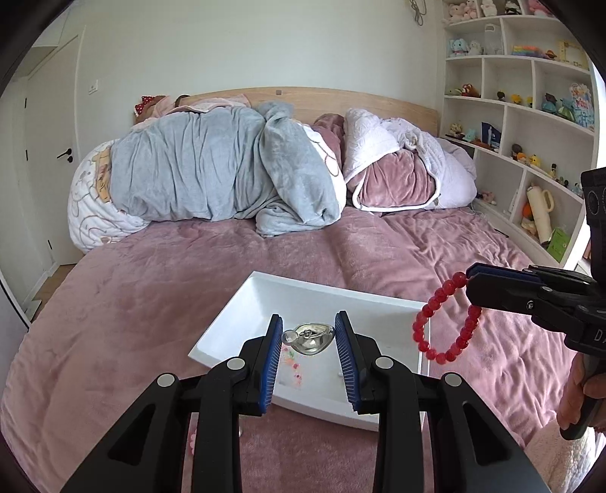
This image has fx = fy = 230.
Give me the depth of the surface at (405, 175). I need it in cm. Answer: About 83.6 cm.
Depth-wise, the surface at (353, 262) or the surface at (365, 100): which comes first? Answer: The surface at (353, 262), I think.
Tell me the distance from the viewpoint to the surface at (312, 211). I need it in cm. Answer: Somewhere near 67.8 cm.
